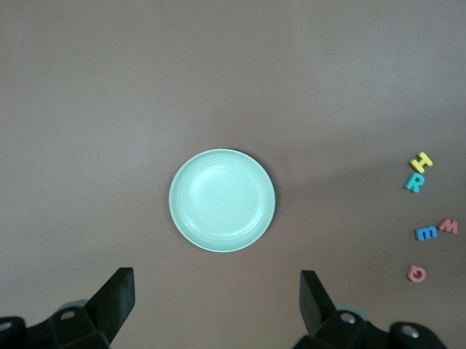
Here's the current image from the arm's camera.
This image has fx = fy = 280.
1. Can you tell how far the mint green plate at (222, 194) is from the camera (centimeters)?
55.5
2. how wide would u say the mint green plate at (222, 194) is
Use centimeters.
20.1
